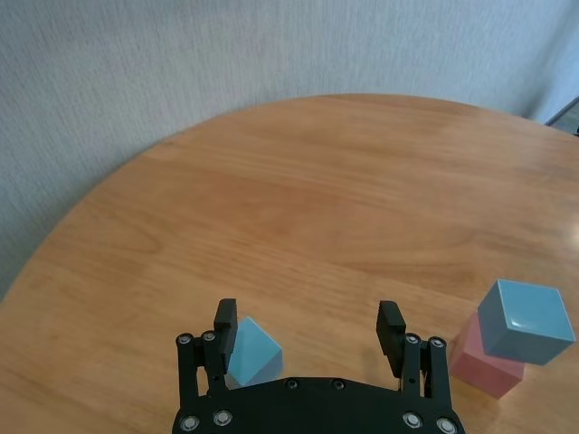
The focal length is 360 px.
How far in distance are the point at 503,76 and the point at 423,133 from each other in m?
0.862

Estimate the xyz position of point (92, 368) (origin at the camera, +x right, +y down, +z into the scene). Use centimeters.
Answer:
(-12.1, 9.3, 22.1)

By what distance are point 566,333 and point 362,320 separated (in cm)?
11.0

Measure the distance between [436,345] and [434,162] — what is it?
267 millimetres

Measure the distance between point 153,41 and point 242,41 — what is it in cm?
10.8

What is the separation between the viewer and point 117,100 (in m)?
0.356

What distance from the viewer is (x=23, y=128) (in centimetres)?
31.6

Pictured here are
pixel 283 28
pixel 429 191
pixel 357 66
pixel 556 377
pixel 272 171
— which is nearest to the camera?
pixel 556 377

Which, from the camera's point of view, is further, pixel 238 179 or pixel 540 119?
pixel 540 119

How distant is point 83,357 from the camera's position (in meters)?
0.227

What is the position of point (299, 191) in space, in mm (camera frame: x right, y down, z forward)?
(14, -28, 338)

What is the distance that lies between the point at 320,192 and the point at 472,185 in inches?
5.72

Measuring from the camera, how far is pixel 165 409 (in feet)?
0.667

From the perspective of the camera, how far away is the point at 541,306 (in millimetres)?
177

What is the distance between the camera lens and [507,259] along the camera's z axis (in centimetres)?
27.2

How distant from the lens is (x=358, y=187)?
339mm

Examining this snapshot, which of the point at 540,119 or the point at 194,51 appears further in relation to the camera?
the point at 540,119

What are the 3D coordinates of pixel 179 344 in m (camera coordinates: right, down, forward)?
(-0.042, 0.049, 0.139)

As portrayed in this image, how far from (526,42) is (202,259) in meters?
1.179

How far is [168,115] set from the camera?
40.3 centimetres

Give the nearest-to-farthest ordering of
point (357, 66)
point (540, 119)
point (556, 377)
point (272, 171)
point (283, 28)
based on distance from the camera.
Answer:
point (556, 377) < point (272, 171) < point (283, 28) < point (357, 66) < point (540, 119)

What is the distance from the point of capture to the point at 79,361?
0.738 feet
